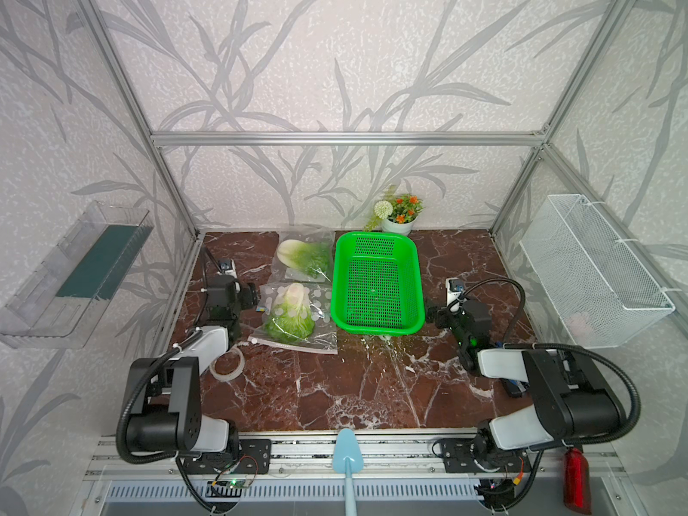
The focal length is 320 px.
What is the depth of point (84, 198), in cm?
73.6
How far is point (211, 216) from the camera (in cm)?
122.6
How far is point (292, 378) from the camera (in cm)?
87.4
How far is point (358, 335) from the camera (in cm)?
95.1
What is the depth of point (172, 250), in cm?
113.5
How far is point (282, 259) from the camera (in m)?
1.088
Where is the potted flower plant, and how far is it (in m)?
(395, 215), 1.105 m
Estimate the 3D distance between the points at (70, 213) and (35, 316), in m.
0.226
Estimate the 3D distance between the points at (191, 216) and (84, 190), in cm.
47.5
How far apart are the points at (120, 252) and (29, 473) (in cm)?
44.3
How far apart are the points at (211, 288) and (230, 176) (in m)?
0.524
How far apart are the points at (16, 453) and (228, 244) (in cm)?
76.7
